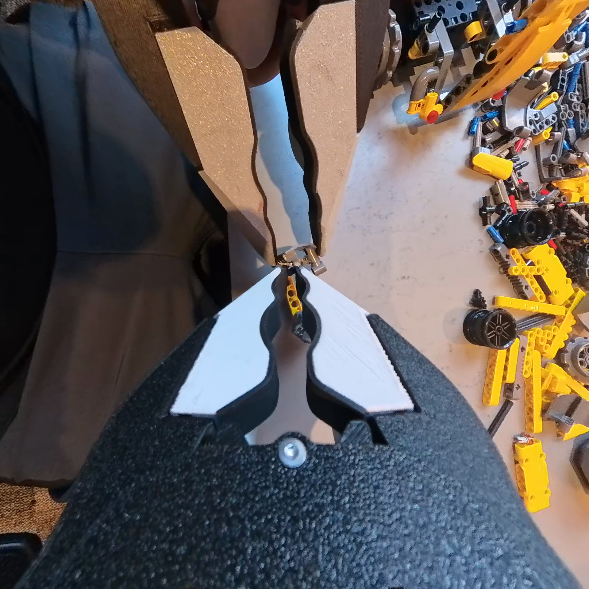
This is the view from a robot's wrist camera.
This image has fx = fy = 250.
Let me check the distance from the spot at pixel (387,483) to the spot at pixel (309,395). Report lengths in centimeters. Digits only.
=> 3.3
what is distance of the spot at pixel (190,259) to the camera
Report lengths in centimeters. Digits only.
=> 27.6
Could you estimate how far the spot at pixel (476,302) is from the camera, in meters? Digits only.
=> 0.204
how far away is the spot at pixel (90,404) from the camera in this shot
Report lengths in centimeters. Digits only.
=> 22.3
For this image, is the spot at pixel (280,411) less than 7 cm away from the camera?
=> No.
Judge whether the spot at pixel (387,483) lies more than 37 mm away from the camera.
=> Yes.
